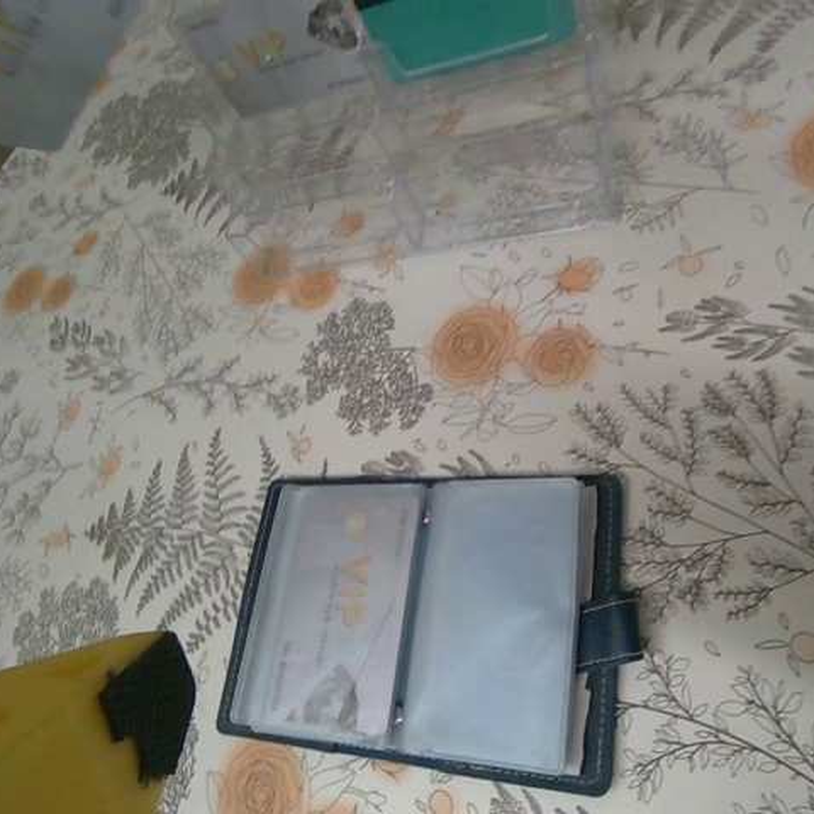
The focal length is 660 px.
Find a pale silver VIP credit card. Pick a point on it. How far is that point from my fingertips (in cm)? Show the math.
Where the fingertips would meet: at (517, 658), depth ≈ 9.3 cm
Pale silver VIP credit card: at (346, 546), depth ≈ 26.3 cm
Forward = object depth - fingertip depth = 26.3 - 9.3 = 17.0 cm
Right of the fingertips ≈ -6.5 cm
Down from the fingertips ≈ 2.0 cm
Straight-line distance = sqrt(forward^2 + right^2 + down^2) = sqrt(17.0^2 + (-6.5)^2 + 2.0^2) = 18.3 cm
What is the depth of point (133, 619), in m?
0.30
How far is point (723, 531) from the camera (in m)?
0.22
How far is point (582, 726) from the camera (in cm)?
20.9
